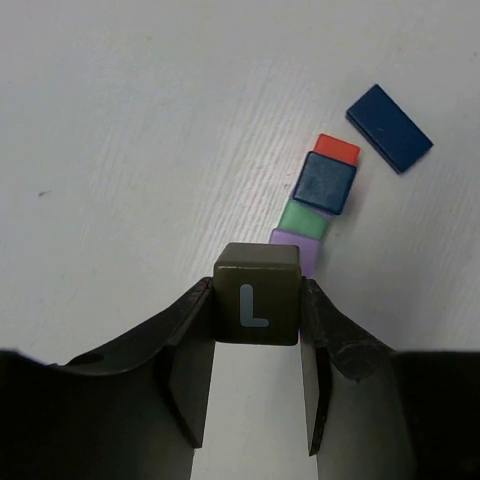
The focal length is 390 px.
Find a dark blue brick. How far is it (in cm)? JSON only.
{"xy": [385, 125], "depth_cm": 27.6}
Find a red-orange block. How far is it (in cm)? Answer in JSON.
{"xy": [332, 147], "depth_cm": 26.5}
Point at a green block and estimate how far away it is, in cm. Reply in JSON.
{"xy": [298, 219], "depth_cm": 26.9}
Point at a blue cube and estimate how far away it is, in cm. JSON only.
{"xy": [325, 180], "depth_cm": 22.3}
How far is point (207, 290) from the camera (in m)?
0.128
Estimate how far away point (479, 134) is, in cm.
28.2
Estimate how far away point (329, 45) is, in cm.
29.2
